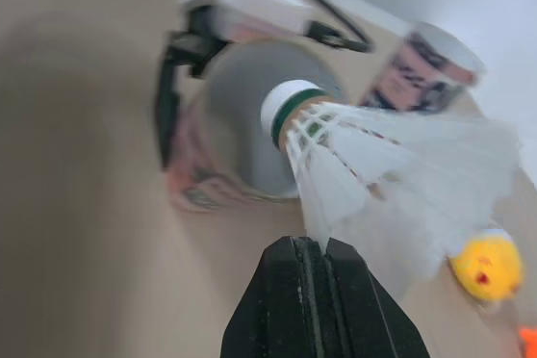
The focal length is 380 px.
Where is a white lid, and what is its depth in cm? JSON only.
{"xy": [277, 97], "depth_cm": 12.8}
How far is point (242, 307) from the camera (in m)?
0.07
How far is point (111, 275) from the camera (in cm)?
22.0
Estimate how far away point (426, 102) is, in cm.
30.6
